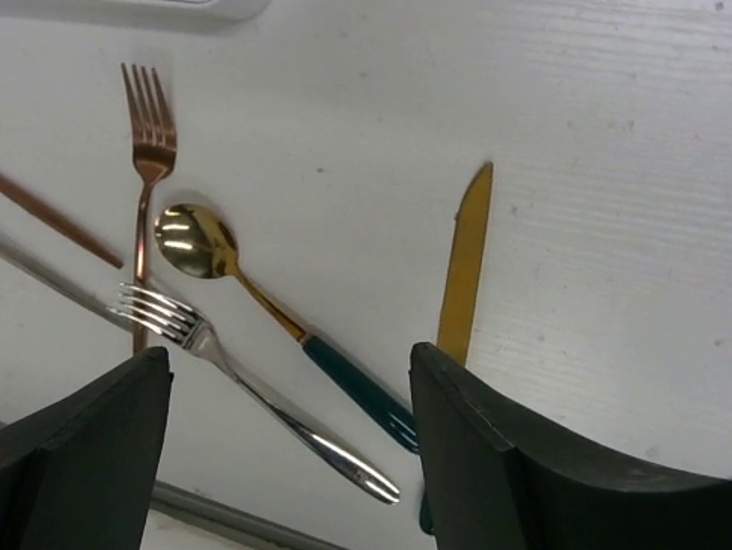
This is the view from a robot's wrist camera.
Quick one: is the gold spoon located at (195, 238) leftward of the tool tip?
Yes.

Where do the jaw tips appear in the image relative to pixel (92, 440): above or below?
Above.

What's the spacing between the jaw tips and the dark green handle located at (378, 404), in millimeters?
171

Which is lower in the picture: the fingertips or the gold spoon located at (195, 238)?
The fingertips.

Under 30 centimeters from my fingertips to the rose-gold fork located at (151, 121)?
Yes.

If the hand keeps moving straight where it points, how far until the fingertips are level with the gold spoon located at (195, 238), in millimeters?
135

